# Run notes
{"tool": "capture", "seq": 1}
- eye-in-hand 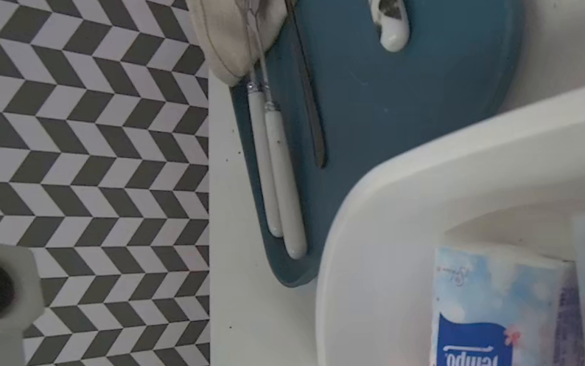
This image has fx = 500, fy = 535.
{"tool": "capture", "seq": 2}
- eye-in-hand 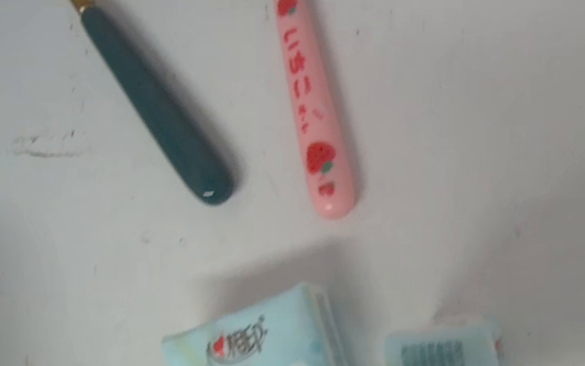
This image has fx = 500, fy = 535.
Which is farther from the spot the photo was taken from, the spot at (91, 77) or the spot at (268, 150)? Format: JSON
{"value": "spot at (91, 77)"}
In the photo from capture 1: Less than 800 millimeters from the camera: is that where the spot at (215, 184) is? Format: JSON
{"value": true}
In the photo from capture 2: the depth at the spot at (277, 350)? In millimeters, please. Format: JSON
{"value_mm": 151}
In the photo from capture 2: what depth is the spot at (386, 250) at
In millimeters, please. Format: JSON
{"value_mm": 162}
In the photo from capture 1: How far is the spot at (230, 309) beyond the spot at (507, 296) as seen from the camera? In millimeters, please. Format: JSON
{"value_mm": 311}
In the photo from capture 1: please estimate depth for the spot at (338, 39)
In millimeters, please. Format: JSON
{"value_mm": 264}
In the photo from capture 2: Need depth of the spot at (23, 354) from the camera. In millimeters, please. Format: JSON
{"value_mm": 211}
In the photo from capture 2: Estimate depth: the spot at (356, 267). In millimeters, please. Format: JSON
{"value_mm": 165}
